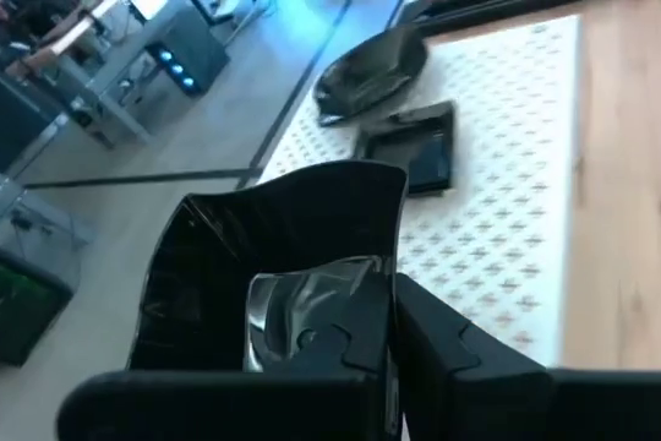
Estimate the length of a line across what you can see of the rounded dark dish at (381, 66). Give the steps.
True span ≈ 8.8 cm
Edge pixels: (318, 103), (423, 42)
Span in the image = √((423 - 318)² + (103 - 42)²) = 121 px
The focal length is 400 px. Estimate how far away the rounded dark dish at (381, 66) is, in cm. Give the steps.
Distance from the camera = focal length × true span / span in the image = 400 × 8.8 / 121 = 29.1 cm
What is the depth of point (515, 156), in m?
0.22
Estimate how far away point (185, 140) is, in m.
2.89
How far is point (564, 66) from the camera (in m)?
0.24
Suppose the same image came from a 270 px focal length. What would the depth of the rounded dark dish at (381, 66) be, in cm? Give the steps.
Distance from the camera = focal length × true span / span in the image = 270 × 8.8 / 121 = 19.6 cm
